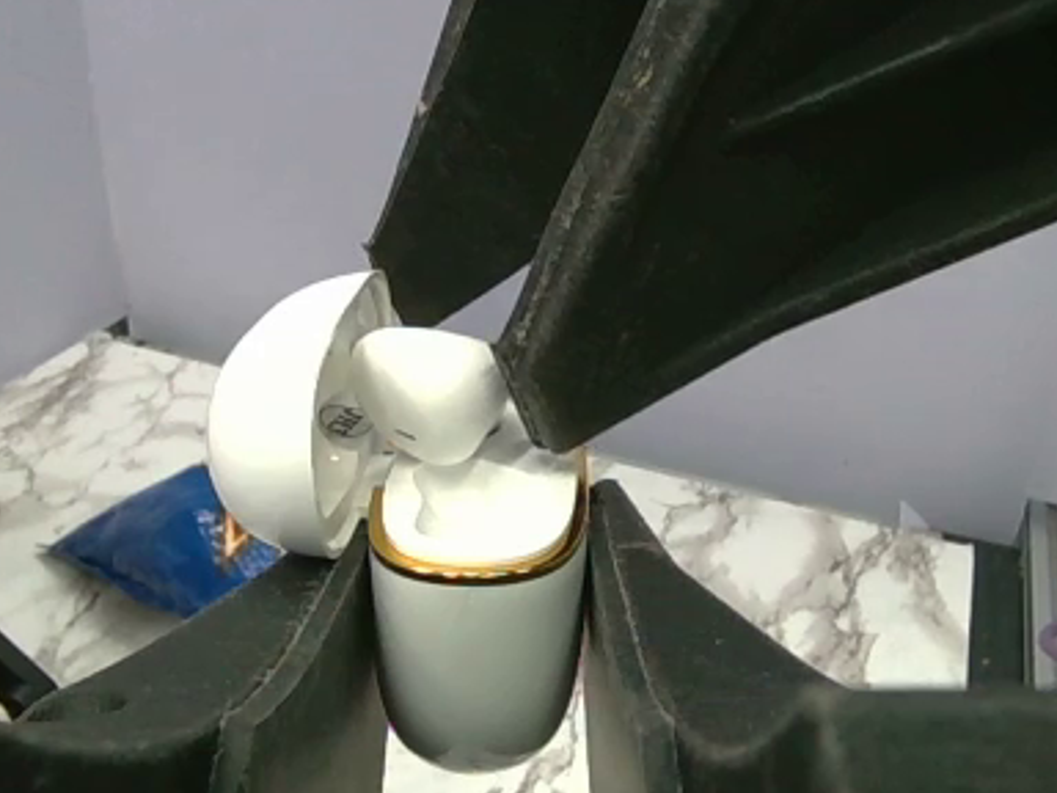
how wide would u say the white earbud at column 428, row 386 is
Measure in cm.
1.6
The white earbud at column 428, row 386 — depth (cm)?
11.4
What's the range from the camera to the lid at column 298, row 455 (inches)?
4.0
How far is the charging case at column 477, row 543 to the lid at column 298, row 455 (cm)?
1.9
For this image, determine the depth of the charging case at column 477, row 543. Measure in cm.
10.3
